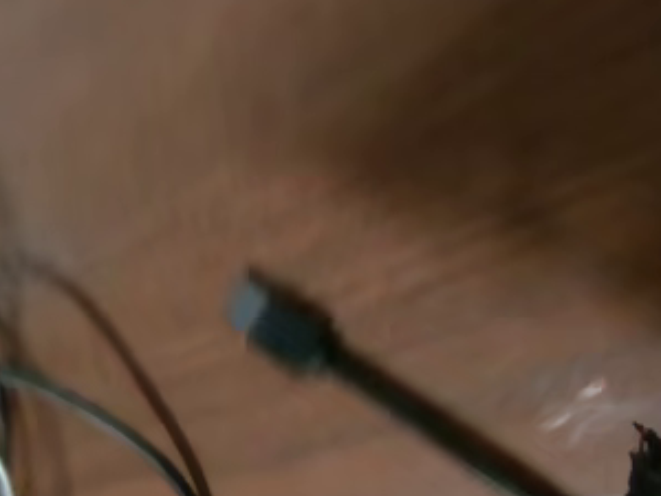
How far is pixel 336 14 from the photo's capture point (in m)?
0.190

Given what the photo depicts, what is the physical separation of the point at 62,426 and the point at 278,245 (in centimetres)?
10.3

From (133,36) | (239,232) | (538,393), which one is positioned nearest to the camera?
(538,393)

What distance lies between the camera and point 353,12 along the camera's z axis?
0.188 meters

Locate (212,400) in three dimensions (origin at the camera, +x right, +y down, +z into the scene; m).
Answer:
(-0.034, 0.043, 0.199)

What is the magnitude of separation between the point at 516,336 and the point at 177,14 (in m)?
0.137

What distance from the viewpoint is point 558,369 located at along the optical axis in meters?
0.157

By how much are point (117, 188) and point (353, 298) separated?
0.091 metres

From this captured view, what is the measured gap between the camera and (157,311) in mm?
212

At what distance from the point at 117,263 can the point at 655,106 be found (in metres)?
0.152

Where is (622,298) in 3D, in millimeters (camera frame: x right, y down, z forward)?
(59, 11, 153)

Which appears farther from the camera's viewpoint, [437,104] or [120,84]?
[120,84]

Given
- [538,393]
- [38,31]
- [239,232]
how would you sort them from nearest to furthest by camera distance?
[538,393], [239,232], [38,31]

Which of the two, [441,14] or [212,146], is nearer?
[441,14]

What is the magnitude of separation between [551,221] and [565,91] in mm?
28

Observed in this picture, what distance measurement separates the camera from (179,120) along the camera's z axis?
0.700ft

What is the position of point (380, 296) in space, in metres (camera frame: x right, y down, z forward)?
(0.012, 0.012, 0.178)

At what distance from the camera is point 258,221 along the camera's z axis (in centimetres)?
19.7

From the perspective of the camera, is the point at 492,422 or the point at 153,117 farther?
the point at 153,117

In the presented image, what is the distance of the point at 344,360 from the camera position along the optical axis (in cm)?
18.1

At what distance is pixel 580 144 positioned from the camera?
0.159 m

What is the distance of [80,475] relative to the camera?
222mm

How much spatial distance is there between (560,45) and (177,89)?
0.109 meters
